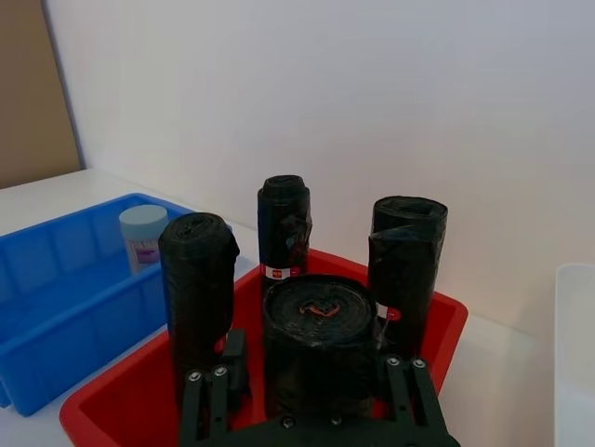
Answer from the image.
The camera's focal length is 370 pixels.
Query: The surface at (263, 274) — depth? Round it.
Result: about 30 cm
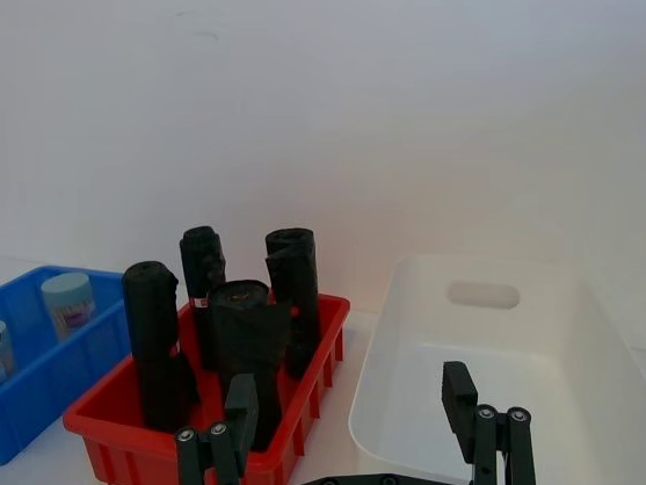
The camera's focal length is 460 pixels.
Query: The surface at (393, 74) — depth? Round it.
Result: about 49 cm
